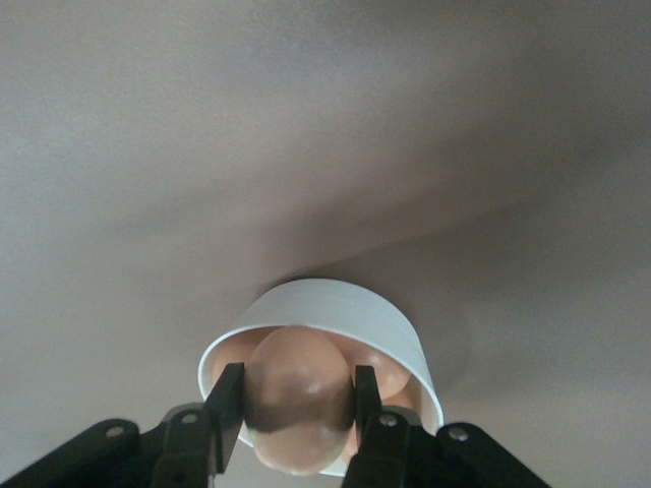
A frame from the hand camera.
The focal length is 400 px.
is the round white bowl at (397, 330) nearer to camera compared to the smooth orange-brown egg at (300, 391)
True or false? False
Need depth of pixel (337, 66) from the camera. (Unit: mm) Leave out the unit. 143
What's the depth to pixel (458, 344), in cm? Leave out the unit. 20.6
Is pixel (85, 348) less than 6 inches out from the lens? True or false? False
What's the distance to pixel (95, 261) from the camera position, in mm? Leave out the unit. 228
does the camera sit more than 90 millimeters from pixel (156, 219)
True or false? True
